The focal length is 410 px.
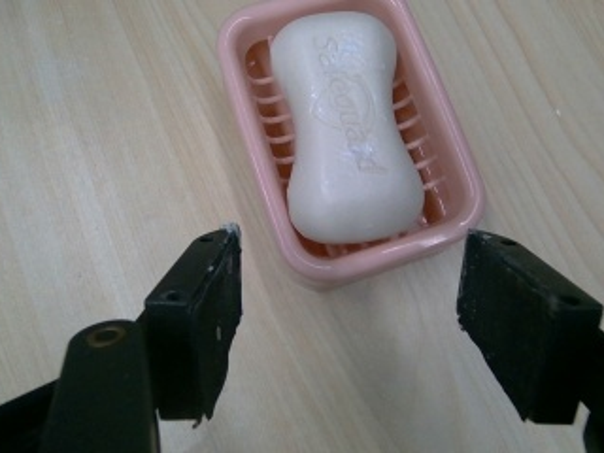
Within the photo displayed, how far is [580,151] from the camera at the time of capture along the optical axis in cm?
19.9

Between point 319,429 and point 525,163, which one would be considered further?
point 525,163

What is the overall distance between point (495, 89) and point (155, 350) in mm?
202

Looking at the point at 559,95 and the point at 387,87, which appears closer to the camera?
the point at 387,87

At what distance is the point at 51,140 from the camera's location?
0.196 m

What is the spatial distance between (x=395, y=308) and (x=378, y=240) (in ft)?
0.135

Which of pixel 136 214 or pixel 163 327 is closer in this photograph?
pixel 163 327

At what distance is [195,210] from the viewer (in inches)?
7.48

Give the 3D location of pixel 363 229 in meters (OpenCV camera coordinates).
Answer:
(0.022, 0.001, 0.148)

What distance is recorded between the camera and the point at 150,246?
0.187 meters

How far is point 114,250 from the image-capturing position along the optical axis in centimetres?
18.6

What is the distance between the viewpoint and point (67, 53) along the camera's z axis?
205 millimetres

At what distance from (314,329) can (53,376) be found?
0.113 metres

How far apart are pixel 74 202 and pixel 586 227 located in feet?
0.790

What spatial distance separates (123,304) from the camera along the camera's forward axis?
18.2cm

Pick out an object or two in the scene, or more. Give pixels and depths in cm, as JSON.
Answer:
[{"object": "pink soap dish", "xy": [261, 146], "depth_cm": 16.1}]

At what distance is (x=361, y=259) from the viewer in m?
0.155

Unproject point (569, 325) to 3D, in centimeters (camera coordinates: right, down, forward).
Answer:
(4.4, 1.6, 6.6)
